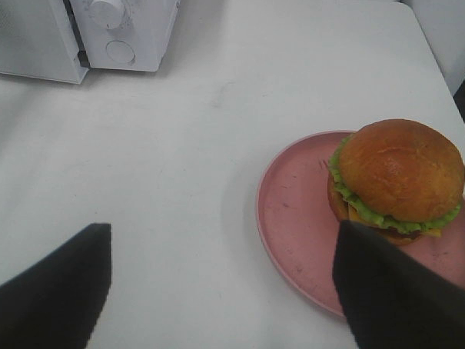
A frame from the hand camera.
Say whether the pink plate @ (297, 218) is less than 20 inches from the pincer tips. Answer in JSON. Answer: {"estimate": true}
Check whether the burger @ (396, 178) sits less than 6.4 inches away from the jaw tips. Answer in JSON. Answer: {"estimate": false}
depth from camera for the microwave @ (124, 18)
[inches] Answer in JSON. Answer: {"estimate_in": 18.0}
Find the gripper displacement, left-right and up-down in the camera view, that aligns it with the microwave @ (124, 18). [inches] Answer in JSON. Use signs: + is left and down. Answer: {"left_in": 4.3, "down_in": -2.1}
